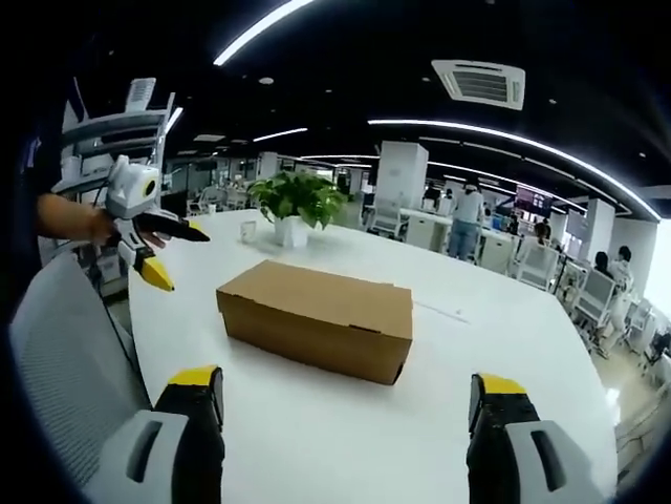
Is it the point at (391, 415) or the point at (484, 108) that's farther from the camera? -> The point at (484, 108).
How much is the distance from the point at (280, 295) to the point at (418, 303)? (Unit: feet) -> Approx. 1.2 feet.
Which object, the point at (363, 162) or the point at (256, 211), has more distance to the camera? -> The point at (363, 162).
Range to the point at (280, 295)? (Unit: feet) -> Approx. 1.0 feet.
Estimate the real-world distance between the point at (256, 211) and the point at (363, 162). (Unit: feet) -> Approx. 14.9 feet.
Guess how far the point at (418, 303) is from the lens. (Unit: feet) -> Approx. 1.8 feet.
distance camera the point at (169, 179)
(Unit: feet) -> Approx. 14.3 feet.
